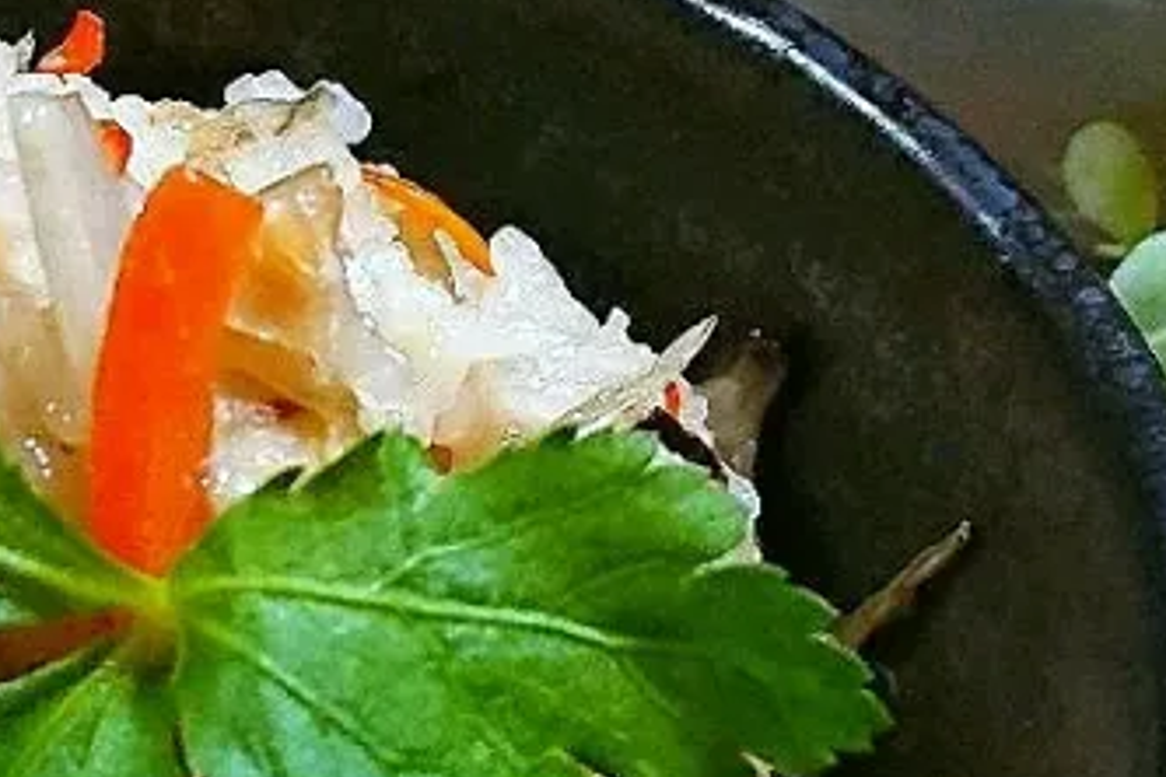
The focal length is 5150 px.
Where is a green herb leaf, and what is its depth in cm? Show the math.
Pixel: (491, 680)
Edges: (183, 729), (828, 631)
Size in pixels = sqrt((828 - 183)**2 + (729 - 631)**2) = 652 px
Actual size ~ 3.2 cm
Depth = focal length * actual size / size in pixels = 5150 * 3.2 / 652 = 25.3 cm
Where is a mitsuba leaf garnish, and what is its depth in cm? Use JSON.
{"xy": [85, 775], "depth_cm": 24.5}
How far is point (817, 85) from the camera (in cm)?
28.1
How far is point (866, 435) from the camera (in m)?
0.280
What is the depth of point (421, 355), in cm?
27.4
